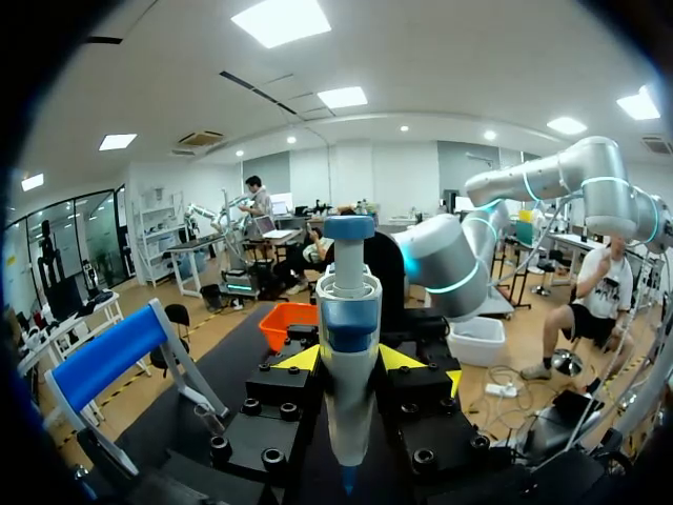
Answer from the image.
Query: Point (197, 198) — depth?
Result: 4.36 metres from the camera.
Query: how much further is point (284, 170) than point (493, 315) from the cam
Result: About 3.41 metres.
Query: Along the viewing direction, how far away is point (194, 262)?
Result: I'd estimate 2.54 metres.
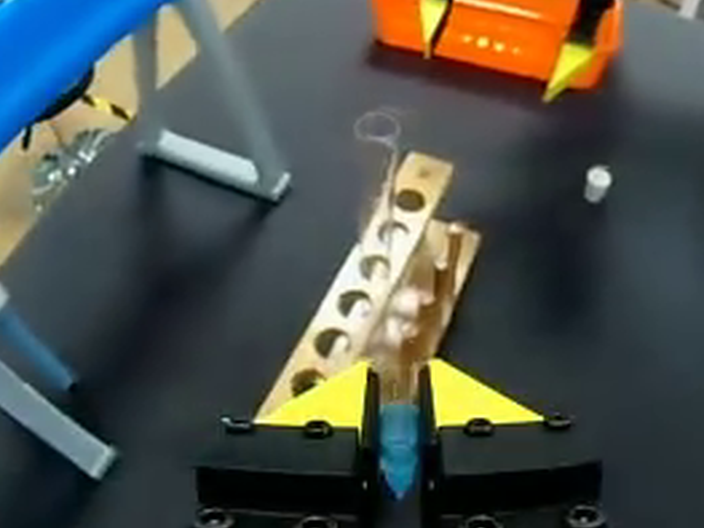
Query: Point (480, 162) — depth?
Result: 0.53 metres from the camera.
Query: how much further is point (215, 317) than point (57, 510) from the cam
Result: About 0.09 metres.
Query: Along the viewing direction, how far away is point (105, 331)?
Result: I'd estimate 0.44 metres.
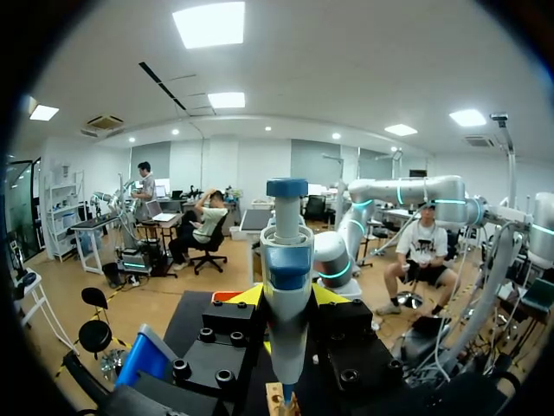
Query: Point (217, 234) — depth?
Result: 2.26 metres from the camera.
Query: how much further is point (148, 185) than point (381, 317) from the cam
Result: About 0.82 metres.
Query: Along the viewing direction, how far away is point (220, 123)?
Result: I'd estimate 3.56 metres.
